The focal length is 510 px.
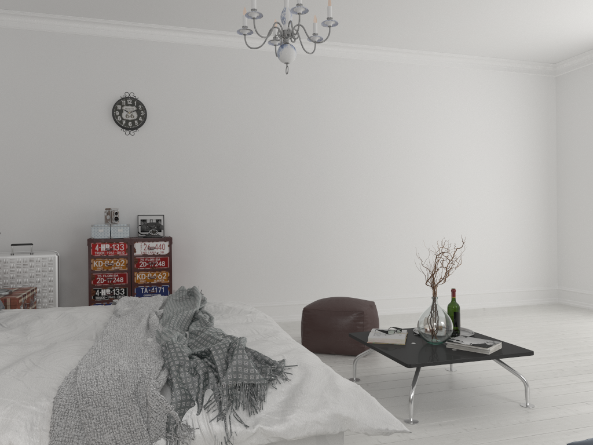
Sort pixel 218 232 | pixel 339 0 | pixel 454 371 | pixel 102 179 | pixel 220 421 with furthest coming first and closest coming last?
pixel 218 232 > pixel 102 179 > pixel 339 0 > pixel 454 371 > pixel 220 421

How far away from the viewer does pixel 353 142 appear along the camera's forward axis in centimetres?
576

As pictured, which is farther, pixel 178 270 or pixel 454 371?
pixel 178 270

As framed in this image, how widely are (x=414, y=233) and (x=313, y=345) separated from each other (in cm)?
239

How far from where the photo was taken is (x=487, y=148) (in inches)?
247

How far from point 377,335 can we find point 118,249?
2.69m

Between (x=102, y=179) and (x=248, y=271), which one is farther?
(x=248, y=271)

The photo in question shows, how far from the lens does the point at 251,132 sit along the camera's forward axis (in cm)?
542

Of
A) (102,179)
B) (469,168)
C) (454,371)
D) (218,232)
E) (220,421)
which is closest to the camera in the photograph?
(220,421)

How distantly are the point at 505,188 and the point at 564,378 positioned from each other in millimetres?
3342

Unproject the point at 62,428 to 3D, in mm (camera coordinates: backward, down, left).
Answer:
(-1598, 641, 727)

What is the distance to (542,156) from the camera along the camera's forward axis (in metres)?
6.51

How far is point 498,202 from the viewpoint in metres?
6.32

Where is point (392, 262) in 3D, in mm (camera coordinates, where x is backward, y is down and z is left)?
(-5900, 462, -1101)

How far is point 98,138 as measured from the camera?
4987 mm

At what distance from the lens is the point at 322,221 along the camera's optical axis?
18.6ft

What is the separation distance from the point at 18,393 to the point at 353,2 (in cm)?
411

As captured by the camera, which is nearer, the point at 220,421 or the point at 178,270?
the point at 220,421

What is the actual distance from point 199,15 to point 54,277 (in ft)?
9.10

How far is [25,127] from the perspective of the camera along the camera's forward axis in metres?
4.80

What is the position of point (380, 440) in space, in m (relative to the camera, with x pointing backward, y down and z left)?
(-2.51, 1.06, -0.41)

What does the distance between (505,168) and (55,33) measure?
5.21 metres

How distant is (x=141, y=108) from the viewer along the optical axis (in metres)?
5.07
